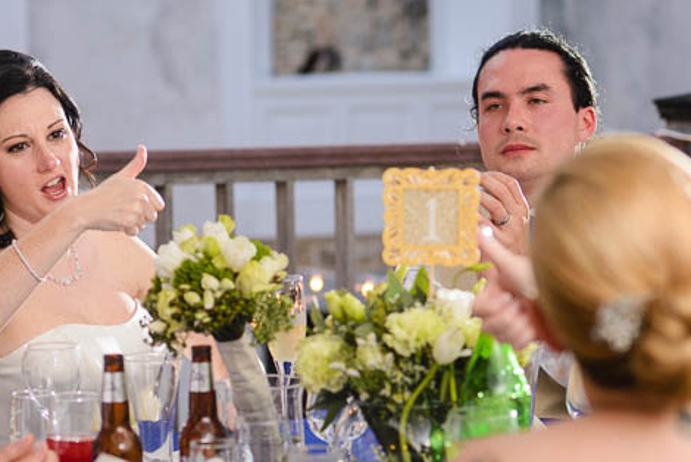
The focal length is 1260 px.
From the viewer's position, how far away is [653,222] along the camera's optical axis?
1.09m

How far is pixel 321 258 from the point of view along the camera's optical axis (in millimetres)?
8043

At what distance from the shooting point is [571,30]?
333 inches

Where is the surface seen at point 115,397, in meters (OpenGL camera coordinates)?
(-0.34, -0.24, -1.83)

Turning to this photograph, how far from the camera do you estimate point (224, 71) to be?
745 cm

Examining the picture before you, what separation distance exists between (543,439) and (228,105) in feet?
22.2

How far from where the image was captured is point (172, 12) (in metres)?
6.94

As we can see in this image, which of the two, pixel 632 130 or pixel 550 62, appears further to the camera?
pixel 632 130

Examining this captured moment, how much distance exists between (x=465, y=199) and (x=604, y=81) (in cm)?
626

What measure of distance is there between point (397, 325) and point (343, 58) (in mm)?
7106

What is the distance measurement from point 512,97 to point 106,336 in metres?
1.11

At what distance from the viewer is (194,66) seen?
6980 millimetres

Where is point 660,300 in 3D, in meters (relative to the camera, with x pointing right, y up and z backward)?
(0.27, -0.06, -1.08)

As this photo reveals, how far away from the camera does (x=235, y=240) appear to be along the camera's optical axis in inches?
72.1

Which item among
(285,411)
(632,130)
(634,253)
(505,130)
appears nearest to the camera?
(634,253)

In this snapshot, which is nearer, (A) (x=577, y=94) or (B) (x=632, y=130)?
(A) (x=577, y=94)

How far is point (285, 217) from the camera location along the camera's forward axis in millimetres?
3792

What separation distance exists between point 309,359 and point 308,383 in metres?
0.03

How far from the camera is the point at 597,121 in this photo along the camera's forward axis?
3179 millimetres

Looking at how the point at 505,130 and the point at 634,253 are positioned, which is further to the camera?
the point at 505,130

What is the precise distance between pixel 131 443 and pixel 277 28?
6.82 m

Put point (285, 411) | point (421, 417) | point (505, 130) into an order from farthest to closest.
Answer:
point (505, 130) → point (285, 411) → point (421, 417)

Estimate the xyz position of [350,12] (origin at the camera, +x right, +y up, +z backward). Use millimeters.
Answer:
(32, 1466, -8581)
